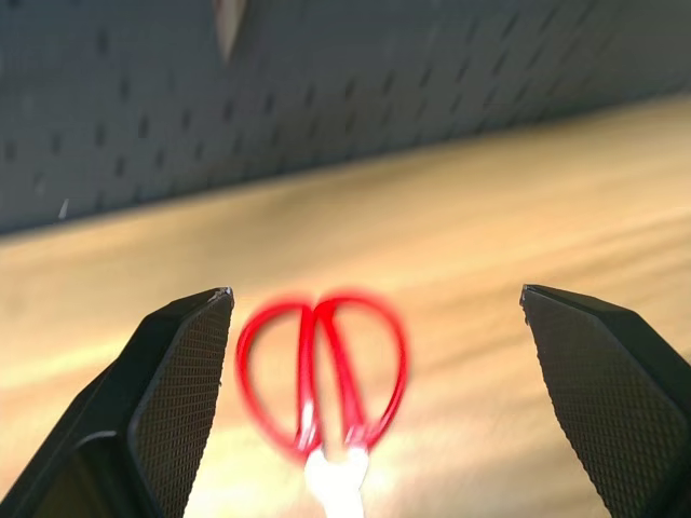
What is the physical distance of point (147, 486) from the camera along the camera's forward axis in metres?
0.06

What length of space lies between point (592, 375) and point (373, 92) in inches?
8.19

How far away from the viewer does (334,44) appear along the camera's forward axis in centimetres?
21.5

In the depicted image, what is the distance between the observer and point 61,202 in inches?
10.13

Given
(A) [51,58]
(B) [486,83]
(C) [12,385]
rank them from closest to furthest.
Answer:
(A) [51,58] < (C) [12,385] < (B) [486,83]

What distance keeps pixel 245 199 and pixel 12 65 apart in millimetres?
133

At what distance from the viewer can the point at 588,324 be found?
78mm

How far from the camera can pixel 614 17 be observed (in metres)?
0.24

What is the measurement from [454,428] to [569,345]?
0.434ft

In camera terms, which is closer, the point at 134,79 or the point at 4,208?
the point at 134,79

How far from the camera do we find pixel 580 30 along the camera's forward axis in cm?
24.3

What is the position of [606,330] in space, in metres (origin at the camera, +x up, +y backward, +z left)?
(-0.012, -0.073, -0.045)

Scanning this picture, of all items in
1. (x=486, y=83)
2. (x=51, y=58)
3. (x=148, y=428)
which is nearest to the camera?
(x=148, y=428)

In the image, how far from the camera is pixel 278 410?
0.21 metres

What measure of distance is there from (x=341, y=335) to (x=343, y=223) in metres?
0.07

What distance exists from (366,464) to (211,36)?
0.21 m

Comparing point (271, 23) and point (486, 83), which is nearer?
point (271, 23)

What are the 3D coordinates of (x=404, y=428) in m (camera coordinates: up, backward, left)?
(-0.080, -0.201, -0.028)

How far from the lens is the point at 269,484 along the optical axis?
0.19 metres

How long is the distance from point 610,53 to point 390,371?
240 millimetres

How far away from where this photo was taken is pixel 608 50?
25.9 cm

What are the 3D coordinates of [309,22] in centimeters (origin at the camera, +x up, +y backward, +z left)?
(11.5, -20.2, 1.7)

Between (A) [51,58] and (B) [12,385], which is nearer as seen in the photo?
(A) [51,58]
